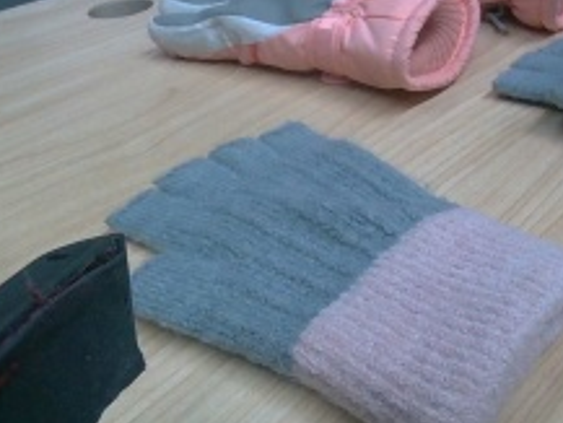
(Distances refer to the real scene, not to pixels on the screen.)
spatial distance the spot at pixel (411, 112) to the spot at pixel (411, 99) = 13 mm.
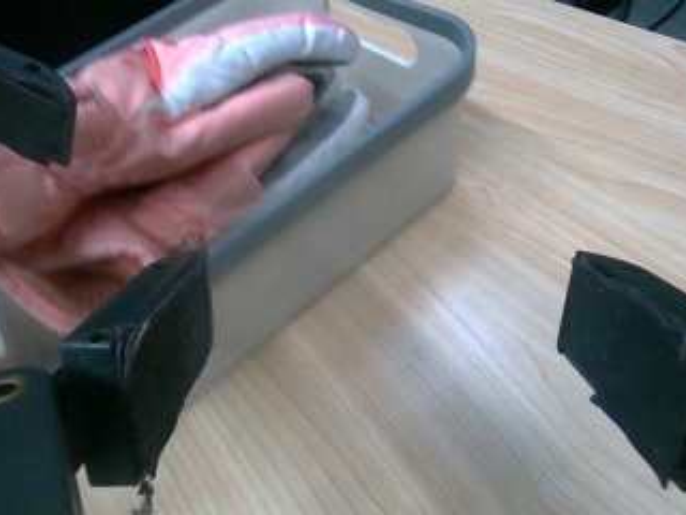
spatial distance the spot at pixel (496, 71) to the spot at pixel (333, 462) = 283 mm.
